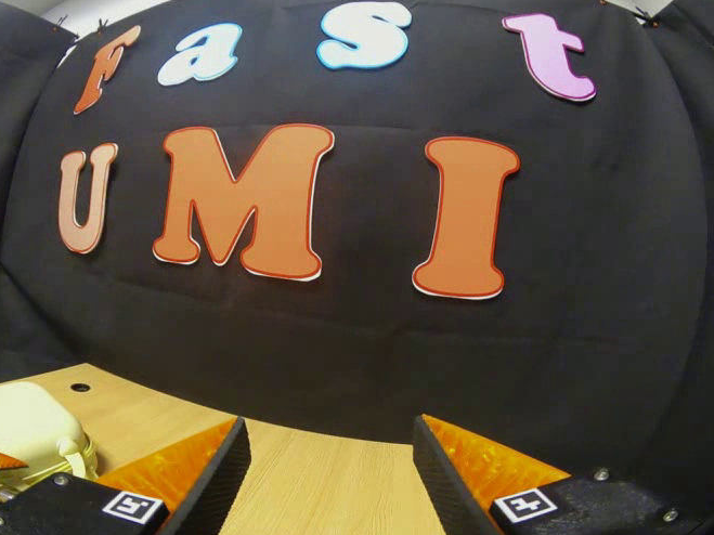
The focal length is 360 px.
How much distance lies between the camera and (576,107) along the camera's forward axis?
493mm

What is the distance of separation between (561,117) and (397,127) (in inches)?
12.42

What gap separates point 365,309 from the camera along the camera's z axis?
58.9cm

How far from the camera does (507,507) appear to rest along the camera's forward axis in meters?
0.065

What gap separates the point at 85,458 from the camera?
11.96 inches

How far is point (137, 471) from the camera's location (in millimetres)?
82

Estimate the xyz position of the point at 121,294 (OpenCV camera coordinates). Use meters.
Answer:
(-0.532, 0.069, 0.661)

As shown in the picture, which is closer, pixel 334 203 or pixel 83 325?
pixel 334 203

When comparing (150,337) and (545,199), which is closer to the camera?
(545,199)

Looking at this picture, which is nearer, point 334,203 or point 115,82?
point 334,203

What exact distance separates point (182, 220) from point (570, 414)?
0.900 meters

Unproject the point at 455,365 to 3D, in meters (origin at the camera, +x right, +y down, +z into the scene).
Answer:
(0.178, 0.197, 0.583)

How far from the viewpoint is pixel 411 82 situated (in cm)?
54.3

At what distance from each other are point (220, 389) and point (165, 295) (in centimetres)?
26.0

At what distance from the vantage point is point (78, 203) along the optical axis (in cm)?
66.8

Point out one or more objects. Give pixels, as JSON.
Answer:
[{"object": "suitcase", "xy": [9, 421]}]

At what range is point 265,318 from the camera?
0.618 meters

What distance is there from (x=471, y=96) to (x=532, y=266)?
353mm
